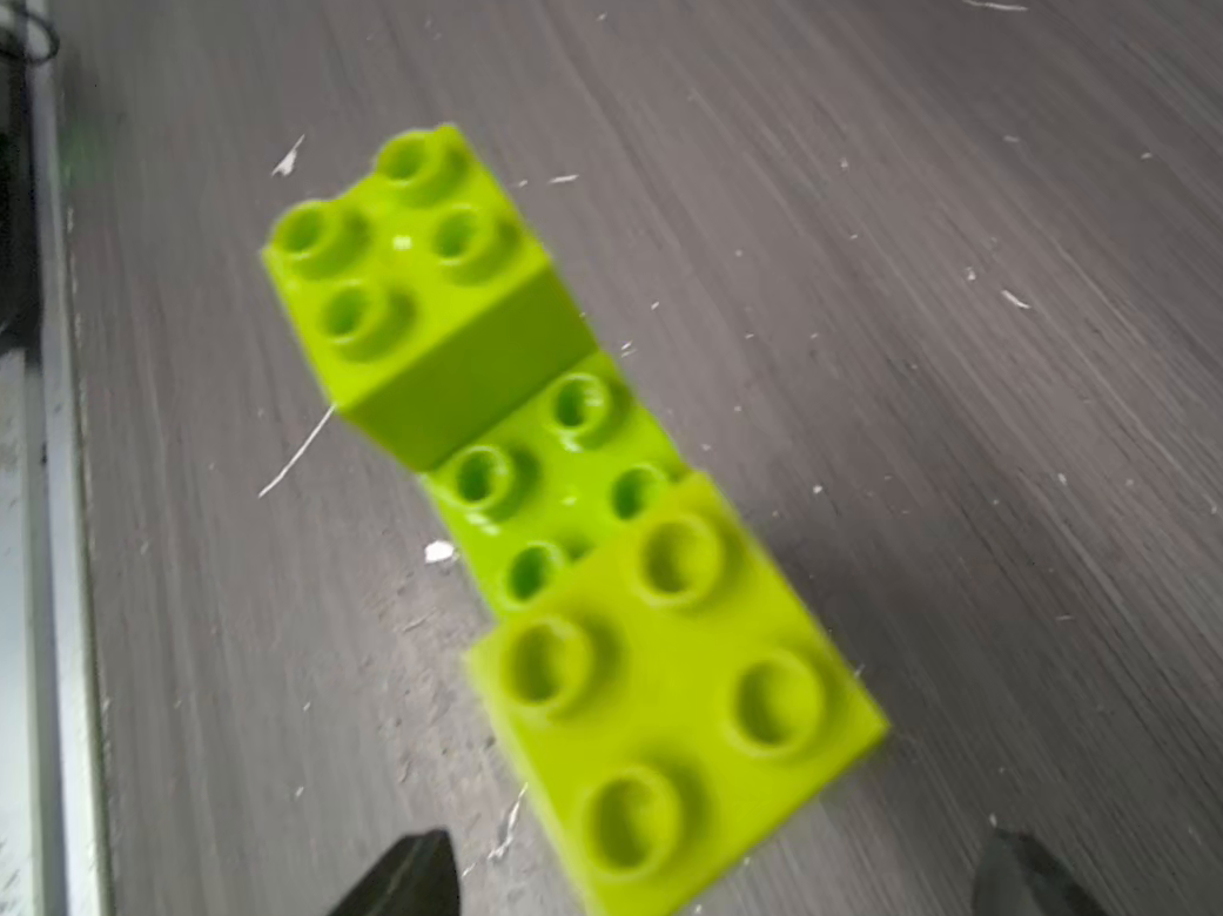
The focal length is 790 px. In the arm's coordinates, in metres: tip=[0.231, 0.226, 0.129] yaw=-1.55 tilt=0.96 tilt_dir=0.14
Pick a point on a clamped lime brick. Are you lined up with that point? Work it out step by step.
Clamped lime brick: pixel (673, 701)
Going straight down, the gripper lands at: (735, 871)
Offset right in the picture ≈ -0.003 m
Offset up in the picture ≈ 0.015 m
Picture right, in the arm's axes = (cos(yaw), sin(yaw)) = (cos(-1.55), sin(-1.55)) = (0.021, -1.000)
Picture up, in the arm's axes = (-sin(yaw), cos(yaw)) = (1.000, 0.021)
Move = offset right × picture right + offset up × picture up = -0.003 × (0.021, -1.000) + 0.015 × (1.000, 0.021) = (0.015, 0.003) m
Goal = tip + move = (0.231, 0.226) + (0.015, 0.003) = (0.246, 0.229) m
Length of the move = √(0.015² + 0.003²) = 0.015 m
Lined up (within 0.02 m)? 0.015 < 0.02, so yes
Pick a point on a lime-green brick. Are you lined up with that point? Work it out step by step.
Lime-green brick: pixel (572, 466)
Going straight down, the gripper lands at: (735, 871)
Offset right in the picture ≈ -0.021 m
Offset up in the picture ≈ 0.046 m
Picture right, in the arm's axes = (cos(yaw), sin(yaw)) = (cos(-1.55), sin(-1.55)) = (0.021, -1.000)
Picture up, in the arm's axes = (-sin(yaw), cos(yaw)) = (1.000, 0.021)
Move = offset right × picture right + offset up × picture up = -0.021 × (0.021, -1.000) + 0.046 × (1.000, 0.021) = (0.046, 0.022) m
Goal = tip + move = (0.231, 0.226) + (0.046, 0.022) = (0.277, 0.248) m
Length of the move = √(0.046² + 0.022²) = 0.051 m
Lined up (within 0.02 m)? 0.051 ≥ 0.02, so no
